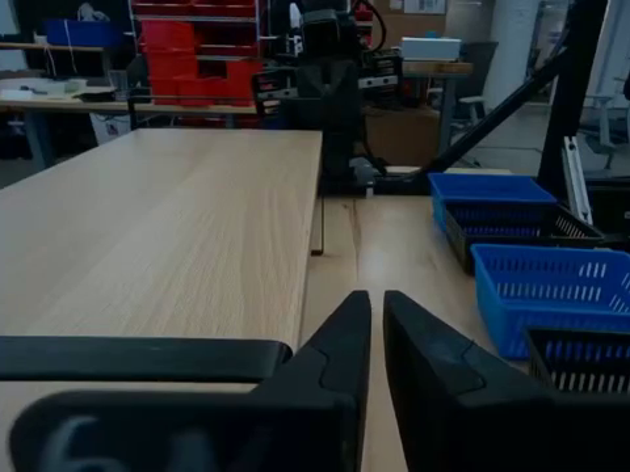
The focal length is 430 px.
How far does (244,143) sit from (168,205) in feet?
0.56

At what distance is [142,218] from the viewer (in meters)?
0.25

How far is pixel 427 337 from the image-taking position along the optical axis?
7.7cm

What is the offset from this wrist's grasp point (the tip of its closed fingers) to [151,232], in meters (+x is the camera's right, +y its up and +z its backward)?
(-0.105, 0.022, -0.125)

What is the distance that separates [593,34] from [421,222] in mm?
381

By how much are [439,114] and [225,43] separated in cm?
262.5

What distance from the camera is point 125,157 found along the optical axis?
0.38m

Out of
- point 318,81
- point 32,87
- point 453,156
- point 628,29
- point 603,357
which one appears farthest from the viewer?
point 628,29

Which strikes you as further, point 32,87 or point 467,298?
point 32,87

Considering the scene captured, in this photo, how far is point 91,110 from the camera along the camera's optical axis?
2.19m

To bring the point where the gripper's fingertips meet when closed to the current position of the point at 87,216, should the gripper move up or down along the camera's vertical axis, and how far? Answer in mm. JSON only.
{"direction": "up", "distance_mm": 31}

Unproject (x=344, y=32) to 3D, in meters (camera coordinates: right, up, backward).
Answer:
(0.037, 0.251, -0.521)

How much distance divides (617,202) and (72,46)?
482.6cm

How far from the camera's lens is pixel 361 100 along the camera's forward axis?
53.9 centimetres

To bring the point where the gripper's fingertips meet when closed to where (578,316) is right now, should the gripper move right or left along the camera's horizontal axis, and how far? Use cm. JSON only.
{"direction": "right", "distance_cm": 18.2}

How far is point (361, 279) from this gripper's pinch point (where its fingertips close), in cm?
34.3

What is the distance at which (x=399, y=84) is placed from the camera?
0.53 m

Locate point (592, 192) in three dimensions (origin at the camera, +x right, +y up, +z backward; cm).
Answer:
(47.6, 7.5, -69.3)

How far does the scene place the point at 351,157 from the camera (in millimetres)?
716

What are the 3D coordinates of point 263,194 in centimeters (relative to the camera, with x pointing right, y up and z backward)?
(-3.4, 2.7, -28.5)

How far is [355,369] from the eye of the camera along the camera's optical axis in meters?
0.07

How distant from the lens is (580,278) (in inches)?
15.76

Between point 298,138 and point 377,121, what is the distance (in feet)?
6.68

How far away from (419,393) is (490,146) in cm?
523.3

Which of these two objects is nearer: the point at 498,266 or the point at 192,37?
the point at 498,266

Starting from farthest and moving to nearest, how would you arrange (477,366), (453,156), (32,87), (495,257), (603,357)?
1. (32,87)
2. (453,156)
3. (495,257)
4. (603,357)
5. (477,366)
